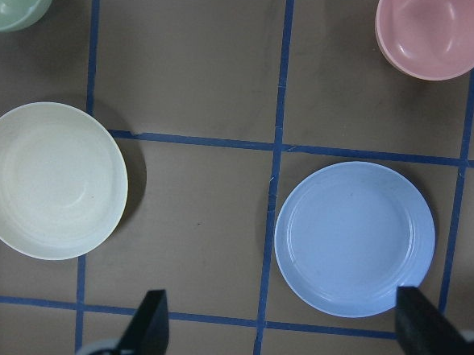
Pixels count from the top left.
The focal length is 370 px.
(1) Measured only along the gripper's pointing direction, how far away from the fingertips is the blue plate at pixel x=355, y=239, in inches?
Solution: 12.8
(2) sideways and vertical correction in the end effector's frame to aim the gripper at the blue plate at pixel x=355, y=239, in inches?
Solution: 4.8 to the right; 2.9 down
